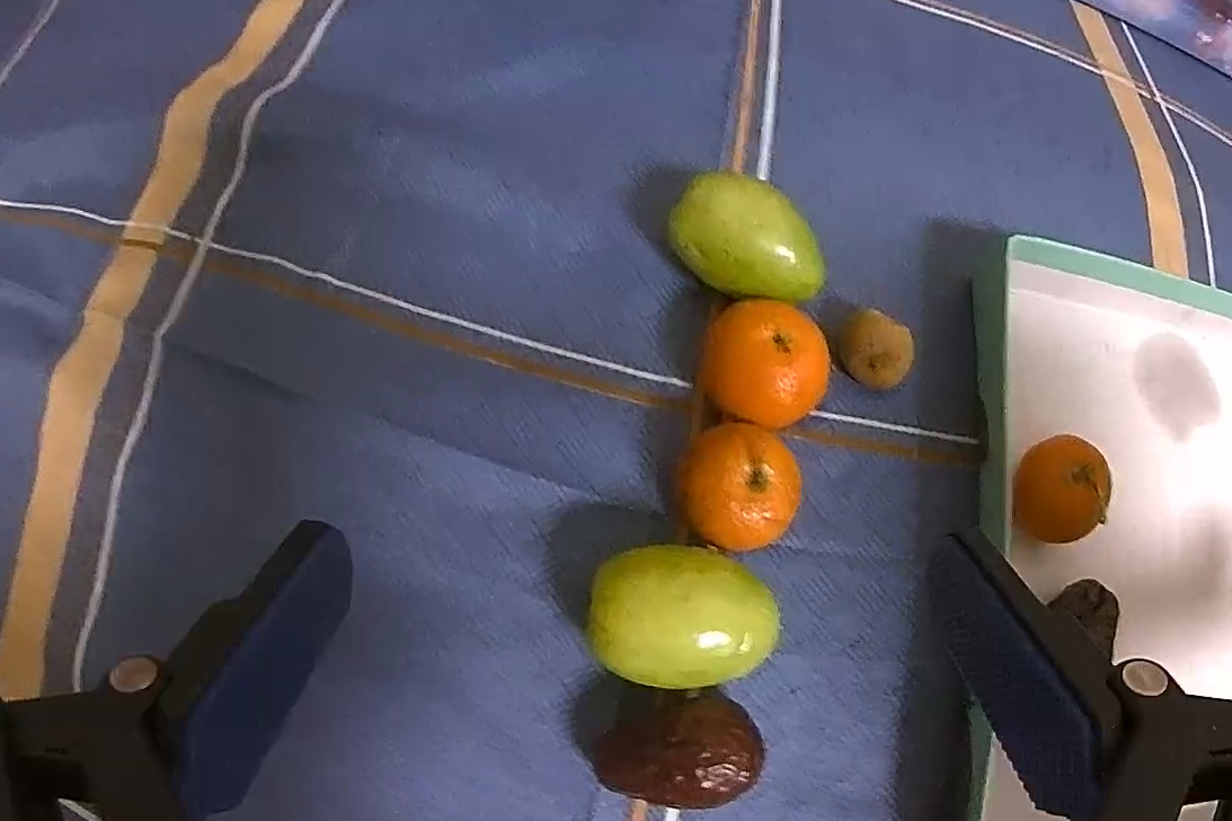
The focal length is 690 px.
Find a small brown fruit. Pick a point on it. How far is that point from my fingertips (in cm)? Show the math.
Where the fingertips would meet: pixel (630, 502), depth ~ 13.1 cm
Small brown fruit: pixel (876, 345), depth ~ 21.0 cm
Forward = object depth - fingertip depth = 21.0 - 13.1 = 7.9 cm
Right of the fingertips ~ 7.8 cm
Down from the fingertips ~ -2.7 cm
Total distance = sqrt(forward**2 + right**2 + down**2) = sqrt(7.9**2 + 7.8**2 + (-2.7)**2) = 11.4 cm
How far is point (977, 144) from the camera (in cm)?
26.6
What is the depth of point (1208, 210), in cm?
26.6
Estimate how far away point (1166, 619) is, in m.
0.186
